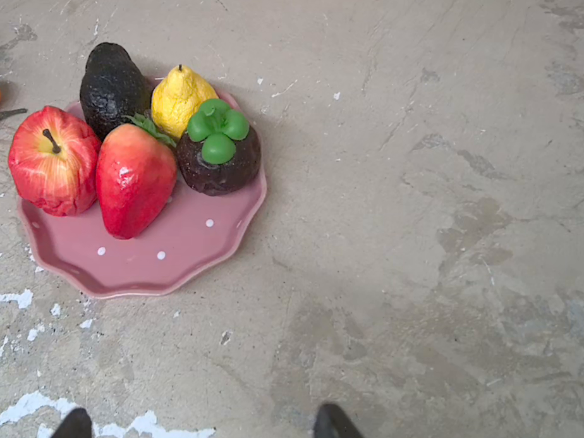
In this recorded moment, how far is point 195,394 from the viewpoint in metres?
0.276

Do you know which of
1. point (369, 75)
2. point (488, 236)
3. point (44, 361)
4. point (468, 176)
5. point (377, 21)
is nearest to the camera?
point (44, 361)

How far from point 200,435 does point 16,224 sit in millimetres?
211

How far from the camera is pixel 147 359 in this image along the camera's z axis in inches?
11.07

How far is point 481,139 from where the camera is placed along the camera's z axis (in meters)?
0.386

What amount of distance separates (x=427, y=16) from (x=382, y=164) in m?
0.181

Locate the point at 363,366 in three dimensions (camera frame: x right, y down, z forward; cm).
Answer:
(4.1, 8.7, 29.6)

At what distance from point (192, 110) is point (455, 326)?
0.229 meters

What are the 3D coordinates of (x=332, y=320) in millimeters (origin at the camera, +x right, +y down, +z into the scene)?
(23, 63, 307)

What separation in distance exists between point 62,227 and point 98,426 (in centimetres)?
13.7

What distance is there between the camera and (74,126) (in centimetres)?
27.2

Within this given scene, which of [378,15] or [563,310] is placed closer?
[563,310]

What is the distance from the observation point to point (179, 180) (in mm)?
333

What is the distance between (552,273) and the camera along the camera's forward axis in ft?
1.107

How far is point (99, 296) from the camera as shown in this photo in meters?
0.276

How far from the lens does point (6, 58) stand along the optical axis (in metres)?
0.392

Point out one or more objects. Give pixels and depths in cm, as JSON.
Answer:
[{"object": "fruit bowl", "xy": [146, 263], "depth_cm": 30.0}, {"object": "table", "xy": [448, 140], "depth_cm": 38.3}]

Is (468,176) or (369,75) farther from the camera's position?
(369,75)
